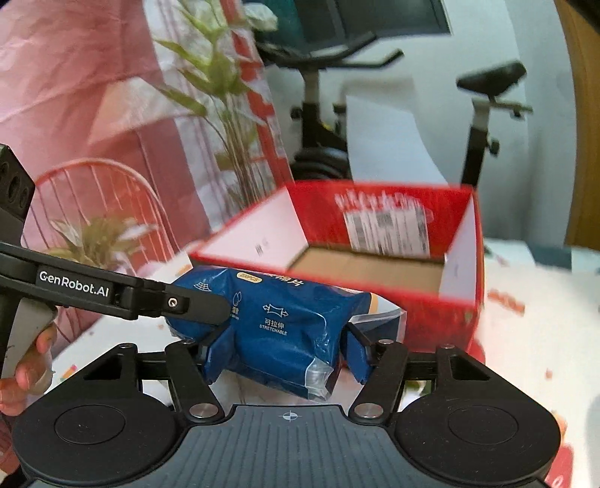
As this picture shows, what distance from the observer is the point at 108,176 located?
0.471 metres

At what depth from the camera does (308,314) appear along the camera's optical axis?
4.90 inches

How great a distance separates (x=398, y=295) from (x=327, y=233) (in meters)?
0.296

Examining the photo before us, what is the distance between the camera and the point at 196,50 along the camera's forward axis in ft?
1.853

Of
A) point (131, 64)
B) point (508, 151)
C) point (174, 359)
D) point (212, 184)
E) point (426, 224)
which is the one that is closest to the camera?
point (174, 359)

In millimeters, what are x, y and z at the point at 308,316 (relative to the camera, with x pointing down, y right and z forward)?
(24, 10, 124)

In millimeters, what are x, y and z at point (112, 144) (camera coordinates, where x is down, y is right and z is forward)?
(-244, -360, 461)

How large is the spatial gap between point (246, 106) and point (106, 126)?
0.443 m

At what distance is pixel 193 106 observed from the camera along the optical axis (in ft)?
2.000

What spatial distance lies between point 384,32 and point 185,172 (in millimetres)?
1078

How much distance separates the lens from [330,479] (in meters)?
0.037

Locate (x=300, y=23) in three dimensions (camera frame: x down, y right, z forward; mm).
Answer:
(-1253, 75, 1071)

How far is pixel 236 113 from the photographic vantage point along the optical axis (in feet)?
2.394

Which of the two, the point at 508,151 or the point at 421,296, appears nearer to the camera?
the point at 421,296

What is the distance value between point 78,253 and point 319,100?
887 millimetres

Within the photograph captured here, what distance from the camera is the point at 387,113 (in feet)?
2.938

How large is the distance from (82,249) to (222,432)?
0.559 m

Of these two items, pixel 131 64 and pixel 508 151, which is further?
pixel 508 151

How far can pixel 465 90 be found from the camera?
59.2cm

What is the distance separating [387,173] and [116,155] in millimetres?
798

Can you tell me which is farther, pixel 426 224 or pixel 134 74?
pixel 134 74

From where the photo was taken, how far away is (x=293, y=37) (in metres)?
1.138

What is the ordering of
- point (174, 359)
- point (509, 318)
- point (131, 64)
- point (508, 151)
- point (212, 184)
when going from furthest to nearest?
point (508, 151)
point (212, 184)
point (131, 64)
point (509, 318)
point (174, 359)
